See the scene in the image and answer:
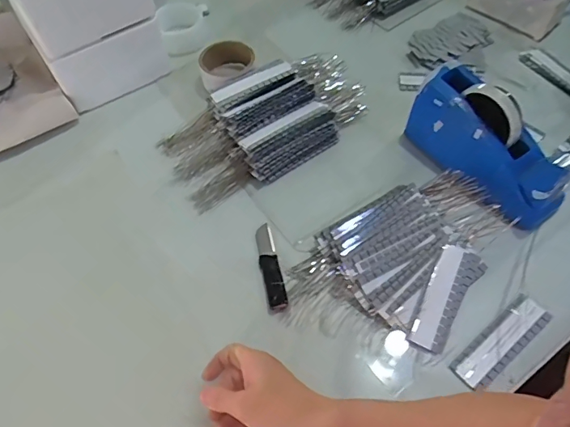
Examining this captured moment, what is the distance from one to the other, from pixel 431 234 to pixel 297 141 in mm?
213

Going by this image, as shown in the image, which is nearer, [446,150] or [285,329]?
[285,329]

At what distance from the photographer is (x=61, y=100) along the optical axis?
2.202 feet

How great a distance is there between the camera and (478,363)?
0.48 metres

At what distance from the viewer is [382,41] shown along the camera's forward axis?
76.0 cm

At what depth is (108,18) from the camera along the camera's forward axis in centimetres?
64.4

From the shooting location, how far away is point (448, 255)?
1.778ft

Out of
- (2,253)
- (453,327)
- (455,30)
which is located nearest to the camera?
(453,327)

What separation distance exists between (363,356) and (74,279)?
0.36 m

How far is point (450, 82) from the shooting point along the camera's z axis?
0.58 meters

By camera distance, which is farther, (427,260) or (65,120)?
(65,120)

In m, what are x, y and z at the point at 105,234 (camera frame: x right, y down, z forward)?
(-0.227, 0.027, 0.581)

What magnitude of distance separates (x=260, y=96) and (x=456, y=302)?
374mm

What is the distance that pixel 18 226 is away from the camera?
583mm

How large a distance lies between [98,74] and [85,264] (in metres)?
0.30

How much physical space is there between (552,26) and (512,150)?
1.338 feet

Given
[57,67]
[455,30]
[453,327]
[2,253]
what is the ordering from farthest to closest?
[455,30] → [57,67] → [2,253] → [453,327]

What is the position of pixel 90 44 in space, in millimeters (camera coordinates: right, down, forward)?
(-279, -243, 658)

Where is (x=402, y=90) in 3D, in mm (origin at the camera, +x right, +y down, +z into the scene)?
(185, -194, 720)

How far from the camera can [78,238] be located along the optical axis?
574 mm

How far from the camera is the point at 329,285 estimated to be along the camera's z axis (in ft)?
1.71

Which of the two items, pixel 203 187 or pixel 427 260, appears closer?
pixel 427 260

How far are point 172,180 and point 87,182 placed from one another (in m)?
0.11
